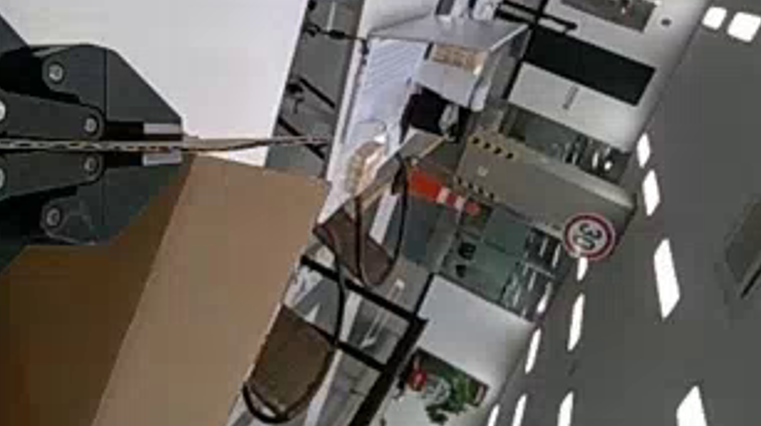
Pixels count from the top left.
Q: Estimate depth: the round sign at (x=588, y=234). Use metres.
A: Around 4.829 m.
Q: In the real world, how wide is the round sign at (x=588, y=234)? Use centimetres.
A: It measures about 44.6 cm.
